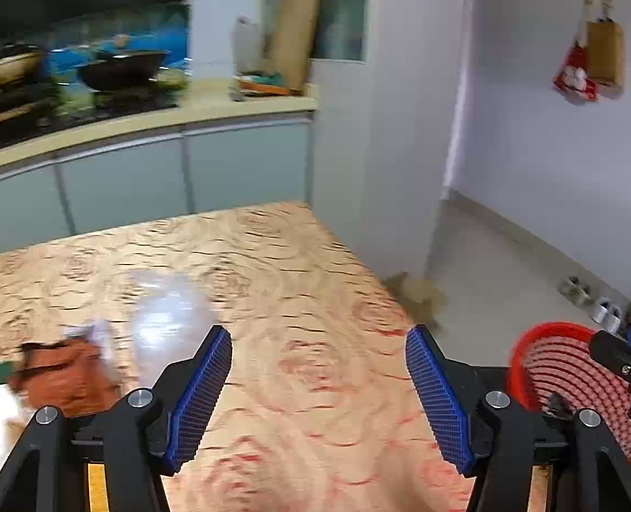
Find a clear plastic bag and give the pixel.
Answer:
(167, 317)

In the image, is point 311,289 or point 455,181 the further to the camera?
point 455,181

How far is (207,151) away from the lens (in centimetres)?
87.2

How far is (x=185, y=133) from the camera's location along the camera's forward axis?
0.82 metres

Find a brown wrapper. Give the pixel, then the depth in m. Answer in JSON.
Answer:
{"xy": [63, 379], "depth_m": 0.173}

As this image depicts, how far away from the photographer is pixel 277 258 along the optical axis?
0.41m

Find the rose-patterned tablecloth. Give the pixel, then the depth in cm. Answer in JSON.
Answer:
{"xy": [295, 322], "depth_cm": 32.0}

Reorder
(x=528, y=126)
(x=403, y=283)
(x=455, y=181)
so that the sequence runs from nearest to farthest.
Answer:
(x=403, y=283)
(x=528, y=126)
(x=455, y=181)

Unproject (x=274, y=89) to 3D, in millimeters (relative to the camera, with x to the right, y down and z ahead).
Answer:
(-123, -500, 933)

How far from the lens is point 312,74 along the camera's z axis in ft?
2.98

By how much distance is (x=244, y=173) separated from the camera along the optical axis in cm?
95.8

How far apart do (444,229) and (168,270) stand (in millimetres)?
1842

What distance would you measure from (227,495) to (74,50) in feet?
4.84

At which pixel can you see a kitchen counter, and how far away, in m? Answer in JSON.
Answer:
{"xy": [107, 131], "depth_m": 0.706}

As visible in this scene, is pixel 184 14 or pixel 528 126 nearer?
pixel 184 14

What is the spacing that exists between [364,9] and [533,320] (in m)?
1.38

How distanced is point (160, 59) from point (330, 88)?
1.792ft

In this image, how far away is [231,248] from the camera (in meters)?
0.42

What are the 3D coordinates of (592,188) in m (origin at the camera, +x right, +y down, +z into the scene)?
(1.466, -0.350, 1.336)

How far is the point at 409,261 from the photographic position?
3.600 feet

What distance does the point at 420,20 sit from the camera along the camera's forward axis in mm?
657
